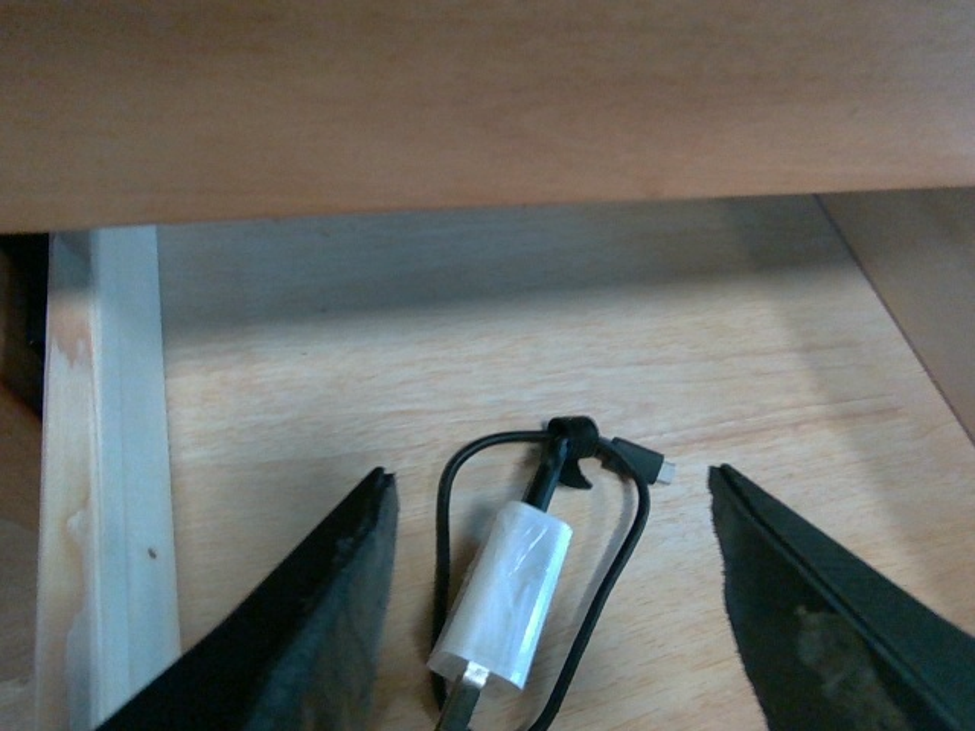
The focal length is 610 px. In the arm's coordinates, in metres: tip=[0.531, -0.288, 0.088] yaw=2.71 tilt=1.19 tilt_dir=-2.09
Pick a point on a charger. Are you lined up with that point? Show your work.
Charger: at (503, 596)
Where the gripper would land, going straight down: (451, 622)
Error right in the picture ≈ 0.014 m
Error up in the picture ≈ 0.008 m
Picture right, in the arm's axes = (cos(yaw), sin(yaw)) = (cos(2.71), sin(2.71)) = (-0.908, 0.418)
Picture up, in the arm's axes = (-sin(yaw), cos(yaw)) = (-0.418, -0.908)
Move = error right · picture right + error up · picture up = 0.014 · (-0.908, 0.418) + 0.008 · (-0.418, -0.908) = (-0.016, -0.001) m
Goal = tip + move = (0.531, -0.288) + (-0.016, -0.001) = (0.515, -0.289) m
Length of the move = √((-0.016)² + (-0.001)²) = 0.016 m
Lined up (within 0.02 m)? 0.016 < 0.02, so yes
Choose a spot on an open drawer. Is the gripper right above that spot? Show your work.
Open drawer: at (459, 367)
Where the gripper would land, going straight down: (451, 622)
Error right in the picture ≈ 0.003 m
Error up in the picture ≈ 0.107 m
Picture right, in the arm's axes = (cos(yaw), sin(yaw)) = (cos(2.71), sin(2.71)) = (-0.908, 0.418)
Picture up, in the arm's axes = (-sin(yaw), cos(yaw)) = (-0.418, -0.908)
Move = error right · picture right + error up · picture up = 0.003 · (-0.908, 0.418) + 0.107 · (-0.418, -0.908) = (-0.047, -0.096) m
Goal = tip + move = (0.531, -0.288) + (-0.047, -0.096) = (0.484, -0.384) m
Length of the move = √((-0.047)² + (-0.096)²) = 0.107 m
Lined up (within 0.02 m)? 0.107 ≥ 0.02, so no
